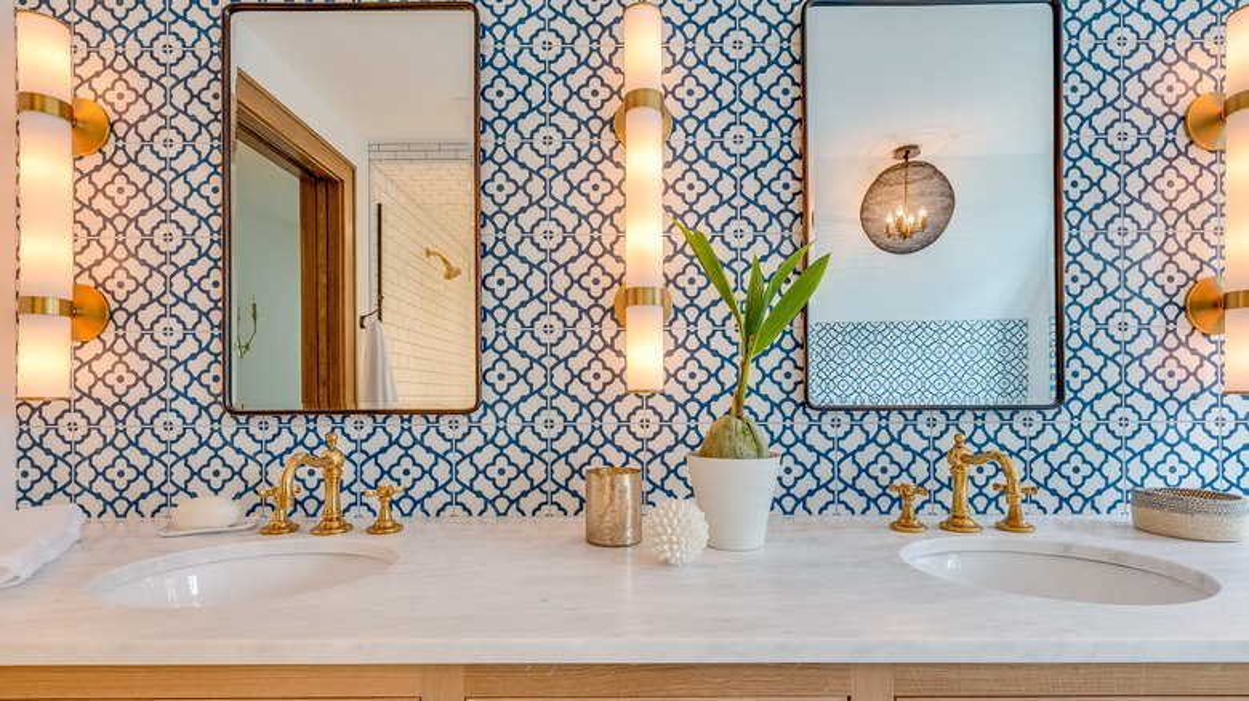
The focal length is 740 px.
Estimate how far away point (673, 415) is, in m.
1.186
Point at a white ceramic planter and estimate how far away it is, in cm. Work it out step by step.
Pixel: (734, 498)
Endpoints: (727, 458), (743, 549)
Size in pixels = √((743 - 727)² + (549 - 458)²) = 92 px
True size ≈ 12.3 cm
Depth = focal length × true size / size in pixels = 740 × 12.3 / 92 = 98.9 cm
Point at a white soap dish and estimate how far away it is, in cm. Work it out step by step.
Pixel: (197, 532)
Endpoints: (157, 533), (258, 522)
Size in pixels = √((258 - 157)² + (533 - 522)²) = 102 px
True size ≈ 14.8 cm
Depth = focal length × true size / size in pixels = 740 × 14.8 / 102 = 107.4 cm
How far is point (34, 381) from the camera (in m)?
1.092
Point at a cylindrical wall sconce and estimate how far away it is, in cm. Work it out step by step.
Pixel: (52, 208)
Endpoints: (48, 16), (52, 397)
Size in pixels = √((52 - 48)² + (397 - 16)²) = 381 px
True size ≈ 56.6 cm
Depth = focal length × true size / size in pixels = 740 × 56.6 / 381 = 109.9 cm
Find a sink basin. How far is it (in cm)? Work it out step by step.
Pixel: (1059, 572)
Endpoints: (902, 552), (1219, 588)
Size in pixels = √((1219 - 902)² + (588 - 552)²) = 319 px
True size ≈ 43.8 cm
Depth = focal length × true size / size in pixels = 740 × 43.8 / 319 = 101.6 cm
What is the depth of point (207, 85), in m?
1.181
